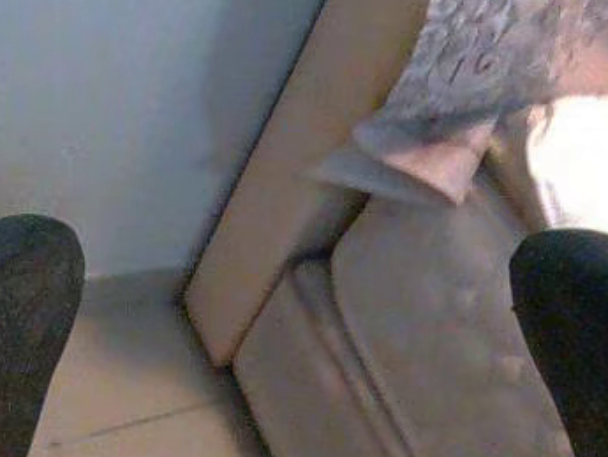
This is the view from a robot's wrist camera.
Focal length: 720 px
Operator: The point at (281, 353) is how far from the camera (millimetres)?
Robot: 848 millimeters
Operator: How far back from the lens is the point at (201, 104) (millimetres)?
Robot: 752 millimeters
Operator: Which is closest to the camera between the point at (263, 355) and the point at (161, 16)?
Robot: the point at (161, 16)
Operator: Estimate depth: the point at (481, 352). (Unit: millimetres)
Robot: 645 millimeters
Operator: depth check: the point at (229, 219) beyond the point at (434, 269)? Yes or no?
Robot: yes
